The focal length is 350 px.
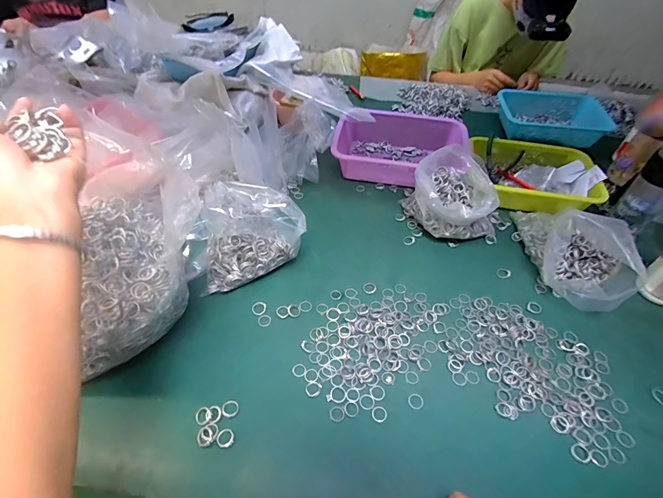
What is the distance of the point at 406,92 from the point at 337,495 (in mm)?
1096

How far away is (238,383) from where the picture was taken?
490mm

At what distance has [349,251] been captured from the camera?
0.677 metres

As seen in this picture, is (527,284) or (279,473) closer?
(279,473)

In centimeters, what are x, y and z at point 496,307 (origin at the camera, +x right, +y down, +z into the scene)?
(28.0, 9.9, 59.6)

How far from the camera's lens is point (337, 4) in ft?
6.157

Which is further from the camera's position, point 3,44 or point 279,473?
point 3,44

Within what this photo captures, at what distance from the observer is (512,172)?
2.793 feet

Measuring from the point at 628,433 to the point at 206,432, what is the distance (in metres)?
0.546

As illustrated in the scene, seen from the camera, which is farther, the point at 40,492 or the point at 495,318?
the point at 495,318

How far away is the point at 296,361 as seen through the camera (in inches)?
20.30

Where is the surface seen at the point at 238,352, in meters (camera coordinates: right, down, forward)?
(-0.139, 0.154, 0.521)

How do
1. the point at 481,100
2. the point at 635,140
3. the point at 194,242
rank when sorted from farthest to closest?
1. the point at 481,100
2. the point at 635,140
3. the point at 194,242

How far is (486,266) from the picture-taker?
659 mm

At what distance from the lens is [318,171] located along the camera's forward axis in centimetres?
81.3

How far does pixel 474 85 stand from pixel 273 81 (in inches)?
27.89

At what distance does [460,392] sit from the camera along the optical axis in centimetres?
49.3

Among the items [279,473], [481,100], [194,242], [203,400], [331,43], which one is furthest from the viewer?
[331,43]

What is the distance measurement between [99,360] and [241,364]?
17.6 centimetres

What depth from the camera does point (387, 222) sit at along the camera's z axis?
2.430ft

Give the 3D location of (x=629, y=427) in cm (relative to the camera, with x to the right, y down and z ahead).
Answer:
(39.4, 23.6, 46.5)

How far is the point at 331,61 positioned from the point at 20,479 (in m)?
2.055

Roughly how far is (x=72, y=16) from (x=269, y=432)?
5.297ft
